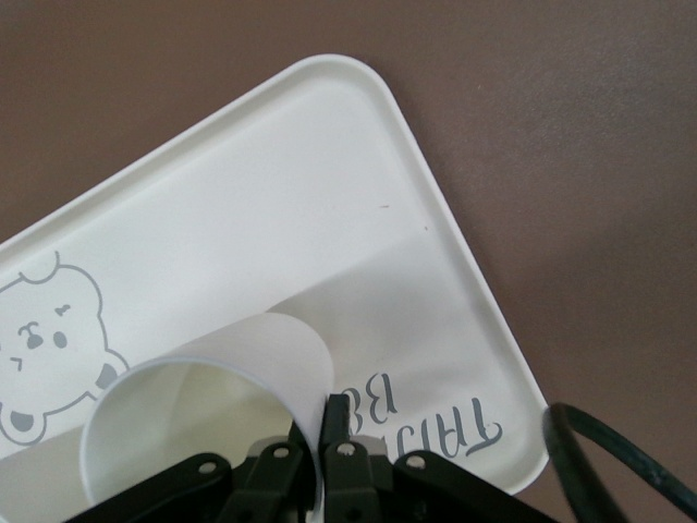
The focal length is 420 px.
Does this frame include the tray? Yes.
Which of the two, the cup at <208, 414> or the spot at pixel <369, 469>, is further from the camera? cup at <208, 414>
